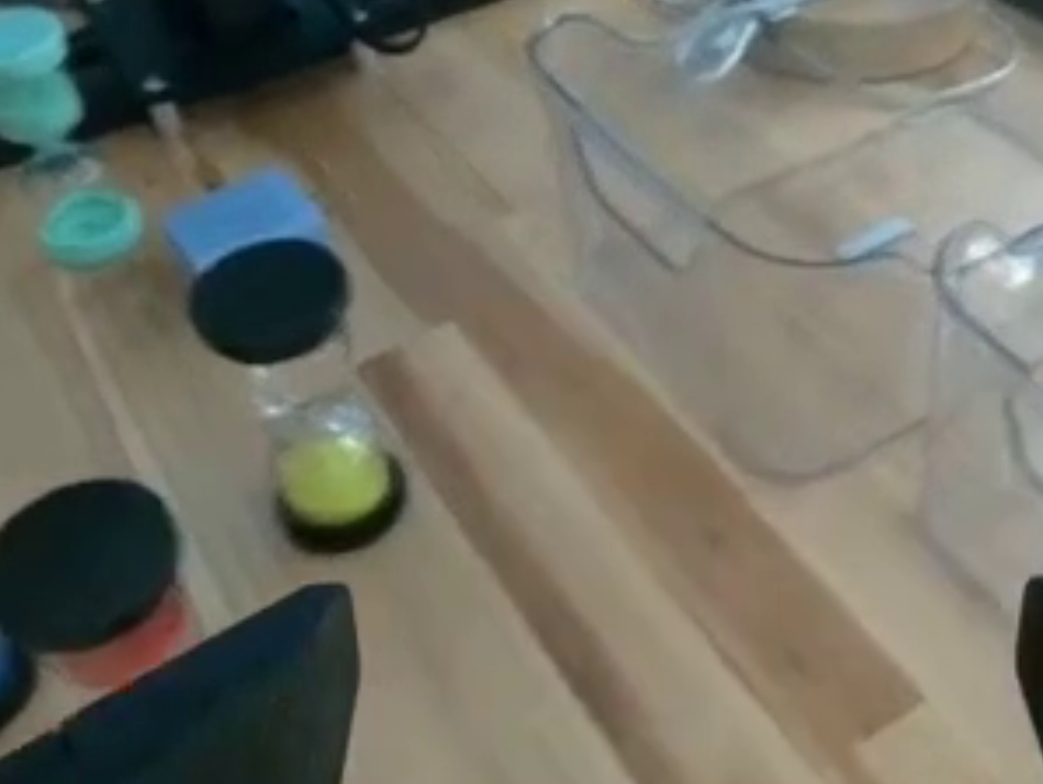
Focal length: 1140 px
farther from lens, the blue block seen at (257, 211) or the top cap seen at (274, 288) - the blue block
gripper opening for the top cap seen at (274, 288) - 4 centimeters
